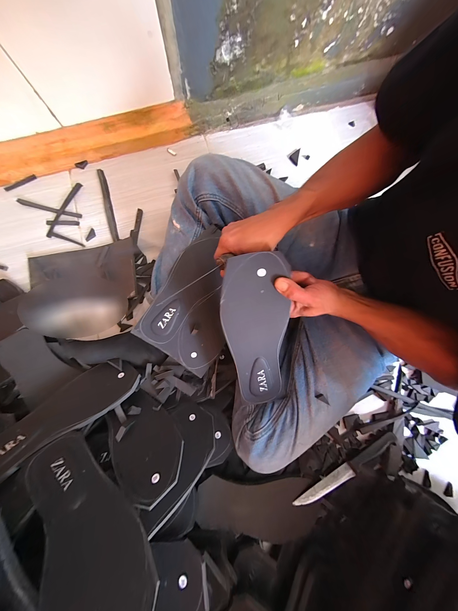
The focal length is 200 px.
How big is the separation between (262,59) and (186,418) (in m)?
0.877

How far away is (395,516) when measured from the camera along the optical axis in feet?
1.195

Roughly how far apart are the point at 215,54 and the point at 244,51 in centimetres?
7.3

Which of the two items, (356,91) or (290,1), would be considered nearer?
(290,1)

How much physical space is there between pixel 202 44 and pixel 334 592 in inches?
45.75

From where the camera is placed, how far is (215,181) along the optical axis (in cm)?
36.4

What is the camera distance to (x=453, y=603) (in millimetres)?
286

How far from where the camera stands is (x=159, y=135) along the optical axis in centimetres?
55.5

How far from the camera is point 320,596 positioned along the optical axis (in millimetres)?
353

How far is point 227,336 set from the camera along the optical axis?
0.295 m

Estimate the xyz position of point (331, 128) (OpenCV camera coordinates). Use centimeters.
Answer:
(31.3, -54.2, 61.1)

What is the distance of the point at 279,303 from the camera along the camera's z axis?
0.287 m

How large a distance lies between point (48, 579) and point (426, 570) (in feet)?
1.781

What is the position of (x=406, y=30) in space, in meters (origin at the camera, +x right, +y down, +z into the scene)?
(0.485, -0.749, 0.546)

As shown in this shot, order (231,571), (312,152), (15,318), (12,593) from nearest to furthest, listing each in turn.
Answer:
(12,593)
(231,571)
(15,318)
(312,152)

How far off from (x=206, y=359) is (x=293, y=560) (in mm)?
400

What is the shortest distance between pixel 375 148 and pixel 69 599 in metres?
0.641

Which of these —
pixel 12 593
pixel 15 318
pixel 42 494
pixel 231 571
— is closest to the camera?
pixel 12 593

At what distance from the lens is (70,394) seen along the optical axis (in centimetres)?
37.1

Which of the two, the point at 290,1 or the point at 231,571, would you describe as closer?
the point at 231,571

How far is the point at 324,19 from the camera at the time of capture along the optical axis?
0.481 m

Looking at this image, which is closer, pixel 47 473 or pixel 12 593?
pixel 12 593

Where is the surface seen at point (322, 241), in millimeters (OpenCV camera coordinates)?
(181, -124, 387)
